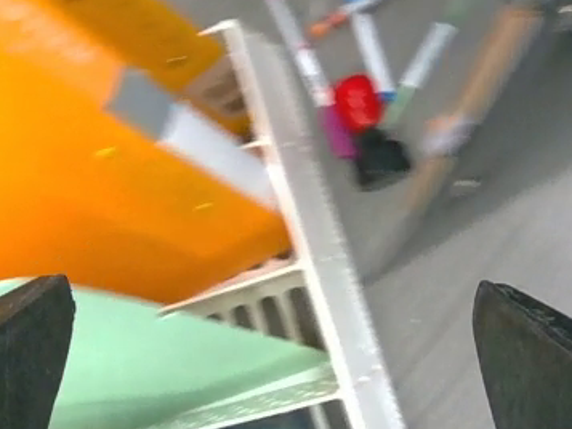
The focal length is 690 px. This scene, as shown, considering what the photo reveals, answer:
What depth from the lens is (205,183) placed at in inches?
15.55

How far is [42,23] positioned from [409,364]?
0.337 metres

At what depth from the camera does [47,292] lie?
0.438 feet

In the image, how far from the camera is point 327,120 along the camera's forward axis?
502mm

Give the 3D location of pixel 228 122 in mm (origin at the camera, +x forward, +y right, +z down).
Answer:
(502, -42, -67)

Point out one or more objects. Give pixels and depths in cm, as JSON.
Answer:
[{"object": "green sheet", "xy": [164, 376], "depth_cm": 39.3}]

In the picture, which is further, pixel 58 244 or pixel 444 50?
pixel 444 50

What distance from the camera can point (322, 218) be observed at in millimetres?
478

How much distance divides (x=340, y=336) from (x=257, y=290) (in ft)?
0.356

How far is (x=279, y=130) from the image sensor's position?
1.495ft

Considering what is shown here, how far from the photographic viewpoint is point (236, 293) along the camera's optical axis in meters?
0.519

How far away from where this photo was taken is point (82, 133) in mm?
321

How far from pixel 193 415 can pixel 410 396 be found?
15.2 cm

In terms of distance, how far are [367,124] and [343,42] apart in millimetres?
73

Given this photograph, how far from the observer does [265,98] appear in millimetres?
449

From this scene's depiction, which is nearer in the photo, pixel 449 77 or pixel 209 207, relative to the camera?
pixel 209 207

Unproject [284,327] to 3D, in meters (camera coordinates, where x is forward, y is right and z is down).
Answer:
(0.516, -0.001, 0.084)

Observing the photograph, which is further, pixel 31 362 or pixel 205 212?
pixel 205 212
